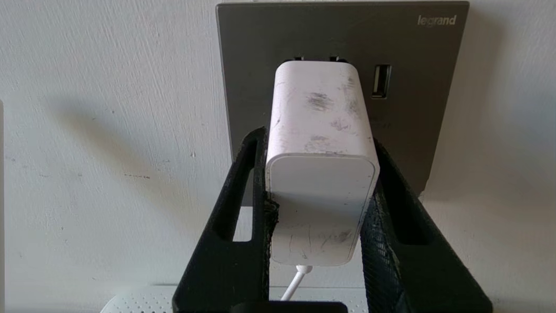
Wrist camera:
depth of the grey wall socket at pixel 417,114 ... 13 centimetres.
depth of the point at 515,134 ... 14 centimetres.
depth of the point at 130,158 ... 16 centimetres.
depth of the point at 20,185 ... 17 centimetres.
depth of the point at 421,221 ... 8 centimetres.
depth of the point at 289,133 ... 9 centimetres.
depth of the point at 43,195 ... 17 centimetres.
